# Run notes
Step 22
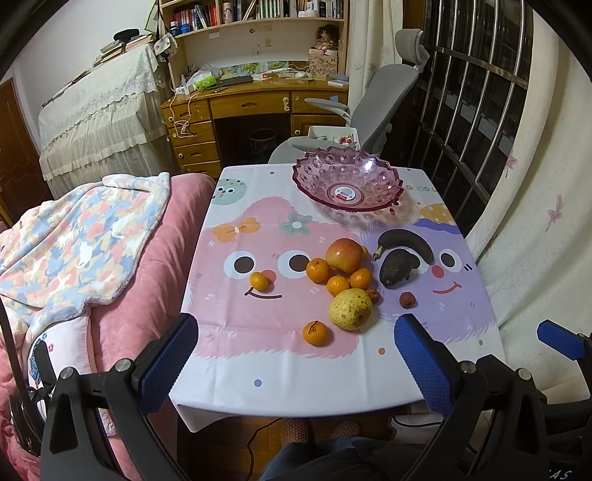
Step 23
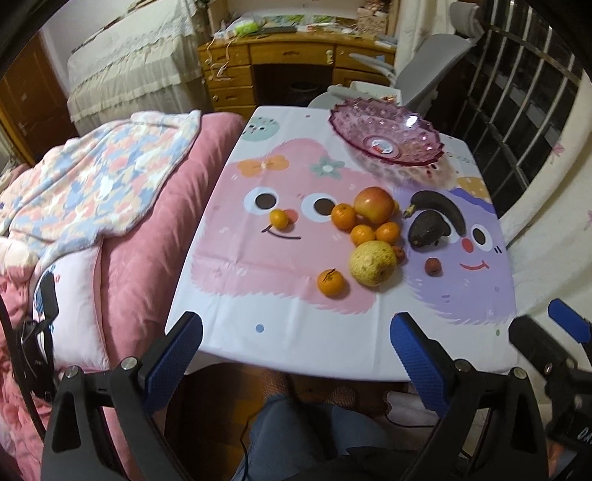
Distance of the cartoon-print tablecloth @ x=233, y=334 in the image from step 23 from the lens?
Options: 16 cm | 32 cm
32 cm

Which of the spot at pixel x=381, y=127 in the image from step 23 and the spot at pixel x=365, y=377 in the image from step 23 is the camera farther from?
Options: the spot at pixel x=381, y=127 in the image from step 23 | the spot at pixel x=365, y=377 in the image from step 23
the spot at pixel x=381, y=127 in the image from step 23

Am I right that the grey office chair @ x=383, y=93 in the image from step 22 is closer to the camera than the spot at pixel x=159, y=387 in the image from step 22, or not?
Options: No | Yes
No

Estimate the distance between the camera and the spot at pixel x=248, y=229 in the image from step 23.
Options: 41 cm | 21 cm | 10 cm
41 cm

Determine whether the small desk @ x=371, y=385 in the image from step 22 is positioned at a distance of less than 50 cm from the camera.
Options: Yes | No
Yes

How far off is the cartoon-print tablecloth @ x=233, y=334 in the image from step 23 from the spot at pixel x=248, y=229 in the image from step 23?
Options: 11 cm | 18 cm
18 cm

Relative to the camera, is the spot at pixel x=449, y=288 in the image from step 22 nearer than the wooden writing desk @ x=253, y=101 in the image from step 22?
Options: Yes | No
Yes

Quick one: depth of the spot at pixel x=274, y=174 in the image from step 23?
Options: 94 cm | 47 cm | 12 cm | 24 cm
47 cm

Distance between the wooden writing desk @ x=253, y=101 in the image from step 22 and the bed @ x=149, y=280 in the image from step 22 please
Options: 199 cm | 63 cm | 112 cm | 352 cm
112 cm

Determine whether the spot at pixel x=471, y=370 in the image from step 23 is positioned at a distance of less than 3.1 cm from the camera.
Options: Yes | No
No

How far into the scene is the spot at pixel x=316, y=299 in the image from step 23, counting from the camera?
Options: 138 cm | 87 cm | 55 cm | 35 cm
35 cm

